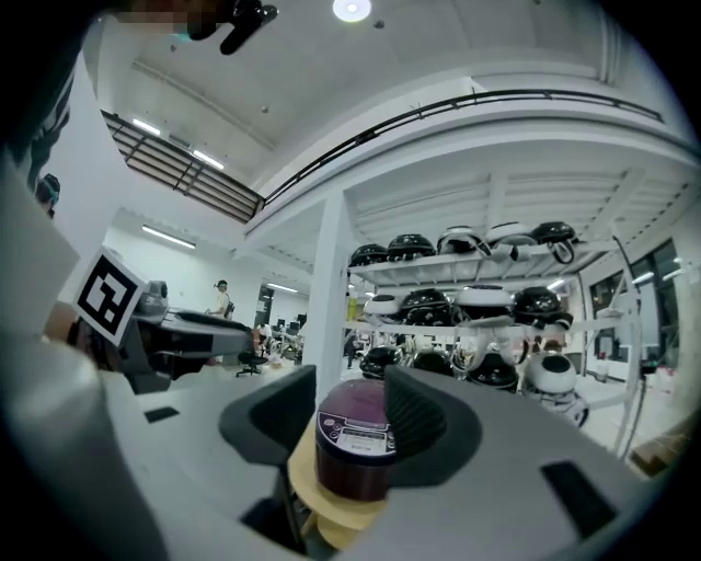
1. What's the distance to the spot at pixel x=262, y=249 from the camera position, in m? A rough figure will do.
Around 3.17 m.
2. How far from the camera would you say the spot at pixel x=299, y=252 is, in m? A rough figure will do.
Around 3.56 m.
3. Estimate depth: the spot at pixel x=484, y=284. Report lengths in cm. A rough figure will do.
Around 117 cm.
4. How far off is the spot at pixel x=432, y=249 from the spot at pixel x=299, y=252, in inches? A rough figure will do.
Around 120 in.
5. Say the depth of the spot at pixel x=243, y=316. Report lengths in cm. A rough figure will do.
Around 383 cm.
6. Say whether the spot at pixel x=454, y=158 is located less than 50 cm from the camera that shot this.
No.
